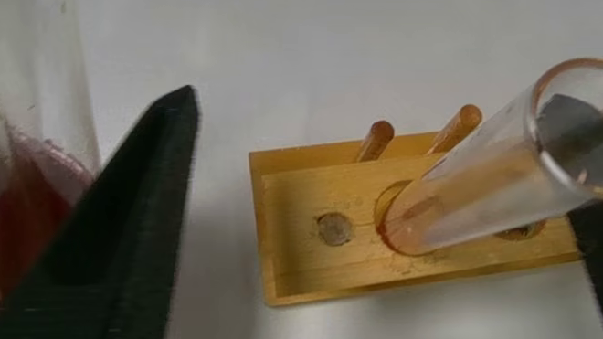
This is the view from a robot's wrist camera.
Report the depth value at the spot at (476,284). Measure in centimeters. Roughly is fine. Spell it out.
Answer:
Twenty-six centimetres
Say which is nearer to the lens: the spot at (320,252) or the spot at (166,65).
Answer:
The spot at (320,252)
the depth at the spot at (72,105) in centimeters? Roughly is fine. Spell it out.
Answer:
Twenty-seven centimetres
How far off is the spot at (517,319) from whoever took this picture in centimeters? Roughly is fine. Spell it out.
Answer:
Twenty-six centimetres
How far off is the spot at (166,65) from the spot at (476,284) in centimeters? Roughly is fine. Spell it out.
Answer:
Seventeen centimetres
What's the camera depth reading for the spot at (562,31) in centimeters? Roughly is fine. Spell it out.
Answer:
Twenty-nine centimetres
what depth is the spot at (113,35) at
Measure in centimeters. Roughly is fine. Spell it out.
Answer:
Twenty-eight centimetres
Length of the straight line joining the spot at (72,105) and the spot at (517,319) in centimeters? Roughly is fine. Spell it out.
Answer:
Twenty-two centimetres
